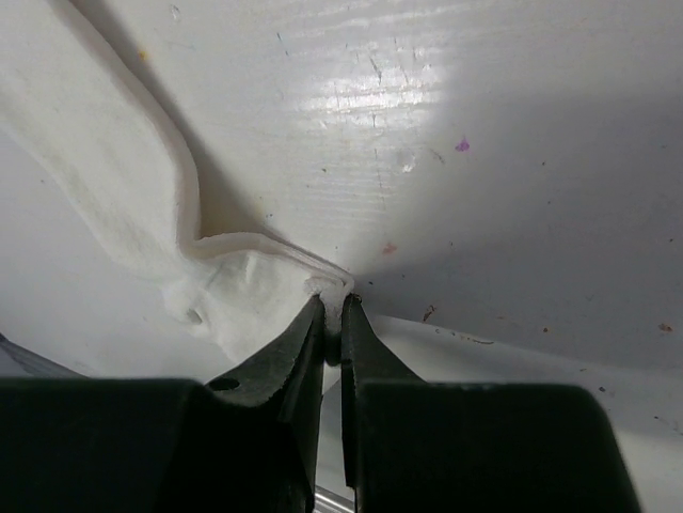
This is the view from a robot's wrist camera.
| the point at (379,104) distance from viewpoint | 10.0 cm |
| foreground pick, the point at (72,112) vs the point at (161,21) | The point at (161,21) |
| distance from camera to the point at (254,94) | 11.4 cm |
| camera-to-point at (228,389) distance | 7.1 cm |
